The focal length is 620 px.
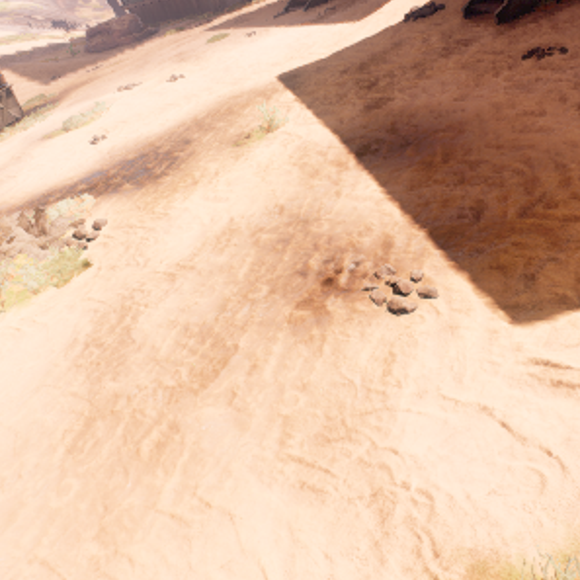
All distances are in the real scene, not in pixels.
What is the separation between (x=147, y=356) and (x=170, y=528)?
1646 millimetres

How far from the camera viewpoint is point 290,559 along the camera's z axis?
2889mm

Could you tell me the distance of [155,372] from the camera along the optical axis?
4467mm

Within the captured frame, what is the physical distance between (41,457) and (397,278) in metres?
2.62

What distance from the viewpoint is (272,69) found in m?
11.5

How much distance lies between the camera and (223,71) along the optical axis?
1277cm

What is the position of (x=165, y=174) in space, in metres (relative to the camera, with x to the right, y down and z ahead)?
(-1.61, -1.51, 8.09)

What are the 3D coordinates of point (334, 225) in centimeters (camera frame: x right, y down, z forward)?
(40, -58, 549)

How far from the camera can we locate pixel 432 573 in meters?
2.57

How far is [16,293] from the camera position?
21.0 feet

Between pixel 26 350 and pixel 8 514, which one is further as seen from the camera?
pixel 26 350

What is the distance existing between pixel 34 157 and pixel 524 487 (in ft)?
35.0

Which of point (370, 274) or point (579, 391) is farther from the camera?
point (370, 274)

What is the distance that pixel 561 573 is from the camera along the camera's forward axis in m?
2.31

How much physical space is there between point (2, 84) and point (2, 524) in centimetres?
1474

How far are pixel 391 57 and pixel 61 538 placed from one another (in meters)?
8.41

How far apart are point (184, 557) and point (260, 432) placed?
2.60 feet

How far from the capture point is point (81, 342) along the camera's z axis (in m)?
5.15

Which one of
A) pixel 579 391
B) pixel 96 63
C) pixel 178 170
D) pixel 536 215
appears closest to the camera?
pixel 579 391

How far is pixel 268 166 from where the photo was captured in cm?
710

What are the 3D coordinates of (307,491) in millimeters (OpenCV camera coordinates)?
(93, 994, 3172)

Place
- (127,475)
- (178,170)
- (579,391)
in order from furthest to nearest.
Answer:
1. (178,170)
2. (127,475)
3. (579,391)

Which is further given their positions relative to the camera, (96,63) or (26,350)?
(96,63)
